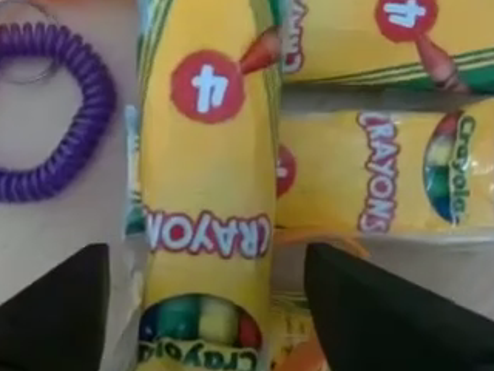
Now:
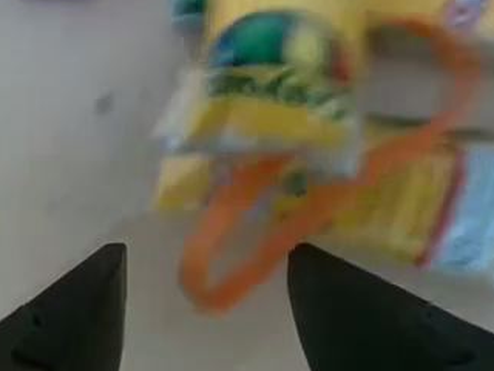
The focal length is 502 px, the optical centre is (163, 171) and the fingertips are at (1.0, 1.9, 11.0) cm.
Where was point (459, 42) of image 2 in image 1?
[378, 242]
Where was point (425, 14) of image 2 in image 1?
[345, 224]
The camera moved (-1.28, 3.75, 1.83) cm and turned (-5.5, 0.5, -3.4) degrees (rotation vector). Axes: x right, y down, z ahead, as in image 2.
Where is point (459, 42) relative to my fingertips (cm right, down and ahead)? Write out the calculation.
Same point in image 1: (378, 242)
Lens distortion: small
With the camera's turn undone = (378, 242) rotated by (5.5, -0.5, 3.4) degrees = (368, 205)
Shift in y = 205 - 42 = 163 px
Pixels from centre = 205 - 171 = 34 px
Depth = (focal length × move down - pixels from centre × move ahead) / shift = (502 × 3.75 - 34 × 1.83) / 163 = (1882.5 - 62.22) / 163 = 1820.28 / 163 = 11.2 cm
Right of the camera = (x - centre x) × depth / focal length = (459 - 163) × 11.2 / 502 = 6.6 cm
Down from the camera = (y - centre y) × depth / focal length = (42 - 171) × 11.2 / 502 = -2.9 cm
From the fingertips = (right, down, depth) - fingertips = (6.6, -2.9, 11.2) - (1.0, 1.9, 11.0) = (5.6, -4.8, 0.2) cm
If I closed now, would that point be between the fingertips? no
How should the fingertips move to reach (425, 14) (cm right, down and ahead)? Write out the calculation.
Same point in image 1: (345, 224)
Lens distortion: small
With the camera's turn undone = (345, 224) rotated by (5.5, -0.5, 3.4) degrees = (337, 186)
Shift in y = 186 - 14 = 172 px
Pixels from centre = 186 - 171 = 15 px
Depth = (focal length × move down - pixels from centre × move ahead) / shift = (502 × 3.75 - 15 × 1.83) / 172 = (1882.5 - 27.45) / 172 = 1855.05 / 172 = 10.8 cm
Right of the camera = (x - centre x) × depth / focal length = (425 - 163) × 10.8 / 502 = 5.6 cm
Down from the camera = (y - centre y) × depth / focal length = (14 - 171) × 10.8 / 502 = -3.4 cm
From the fingertips = (right, down, depth) - fingertips = (5.6, -3.4, 10.8) - (1.0, 1.9, 11.0) = (4.6, -5.3, -0.2) cm
If I closed now, would that point be between the fingertips? no
